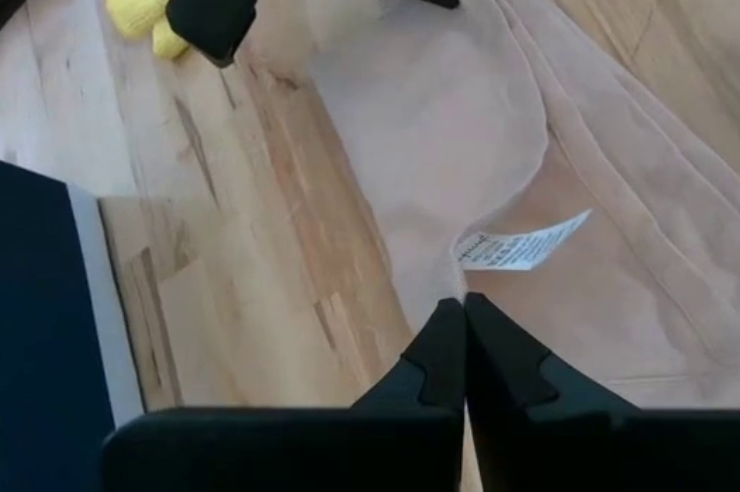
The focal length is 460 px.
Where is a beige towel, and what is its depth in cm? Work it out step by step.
Location: (507, 134)
Opposite edges: (349, 41), (737, 400)
Size in the image = √((737 − 349)² + (400 − 41)²) = 529 px
Real size ≈ 25.7 cm
Depth = focal length × real size ÷ size in the image = 460 × 25.7 ÷ 529 = 22.3 cm
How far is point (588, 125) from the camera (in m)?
0.201
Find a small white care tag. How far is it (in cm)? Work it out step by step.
Location: (488, 252)
Opposite edges: (523, 233), (530, 269)
Size in the image = √((530 − 523)² + (269 − 233)²) = 37 px
Real size ≈ 1.5 cm
Depth = focal length × real size ÷ size in the image = 460 × 1.5 ÷ 37 = 18.6 cm
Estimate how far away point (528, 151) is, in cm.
21.0
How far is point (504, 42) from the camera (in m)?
0.221
